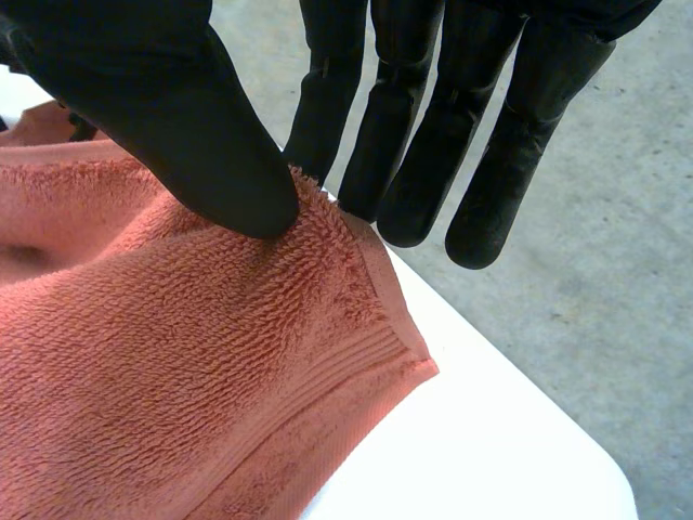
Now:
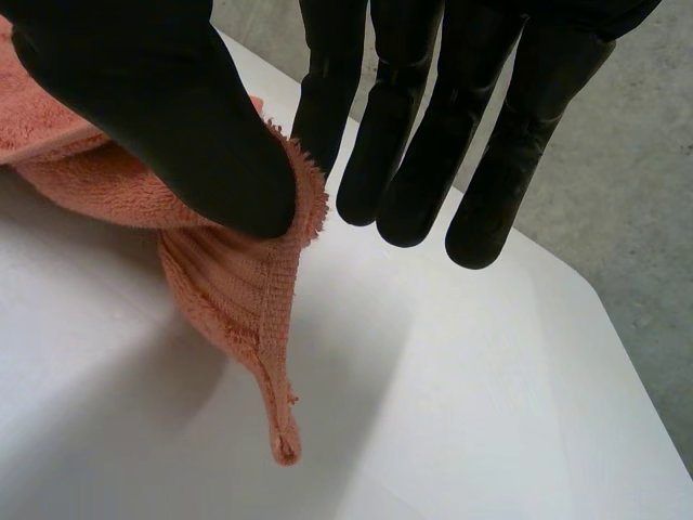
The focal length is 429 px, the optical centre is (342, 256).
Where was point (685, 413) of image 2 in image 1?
out of view
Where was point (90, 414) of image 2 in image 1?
out of view
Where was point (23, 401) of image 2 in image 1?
out of view
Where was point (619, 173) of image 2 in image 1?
[664, 381]
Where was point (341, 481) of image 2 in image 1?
out of view
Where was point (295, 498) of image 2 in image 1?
out of view
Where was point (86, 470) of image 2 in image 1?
out of view
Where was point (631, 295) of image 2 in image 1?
[673, 499]
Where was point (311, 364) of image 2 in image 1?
out of view
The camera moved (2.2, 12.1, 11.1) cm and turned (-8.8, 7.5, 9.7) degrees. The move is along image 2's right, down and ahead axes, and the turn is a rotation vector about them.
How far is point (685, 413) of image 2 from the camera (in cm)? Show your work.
In image 1: out of view, so can't triangulate
Estimated depth ≈ 67.0 cm
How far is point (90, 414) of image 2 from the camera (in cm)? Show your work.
In image 1: out of view, so can't triangulate
Estimated depth ≈ 13.1 cm
